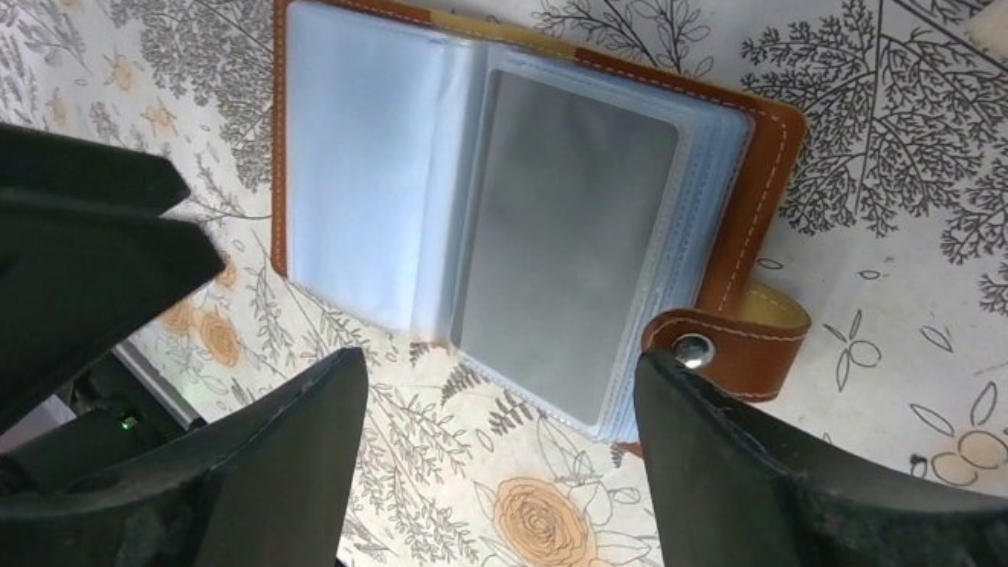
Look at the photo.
[INFO] breadth of the card holder located at [529, 187]: 0.096 m
[INFO] camera-to-card holder located at [529, 187] distance: 0.172 m
